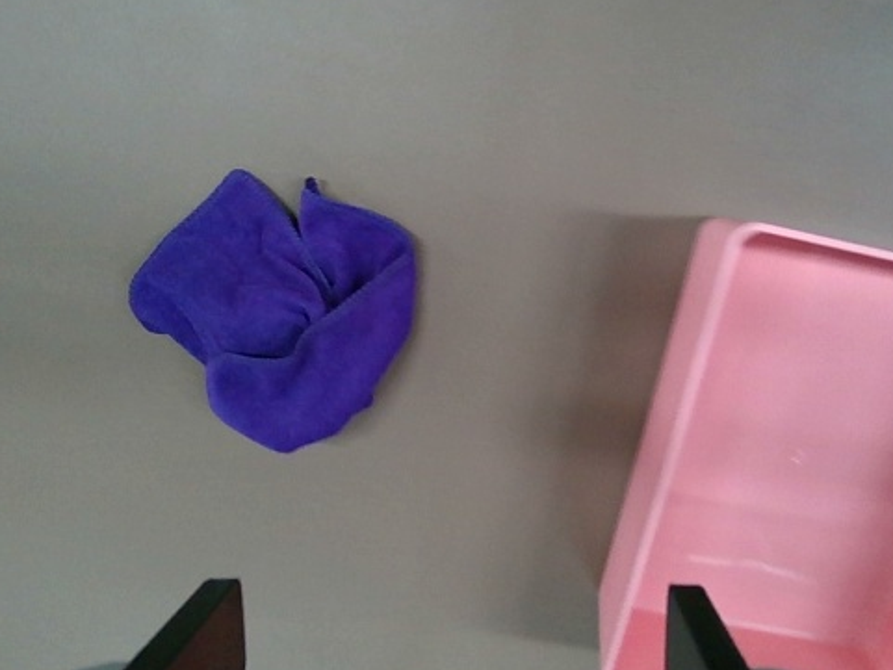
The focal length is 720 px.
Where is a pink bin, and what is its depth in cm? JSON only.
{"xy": [869, 446], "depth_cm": 51.1}
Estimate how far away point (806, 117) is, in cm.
44.8
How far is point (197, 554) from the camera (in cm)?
54.6
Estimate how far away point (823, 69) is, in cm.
44.0
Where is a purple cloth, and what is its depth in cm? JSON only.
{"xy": [296, 314], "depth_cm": 46.0}
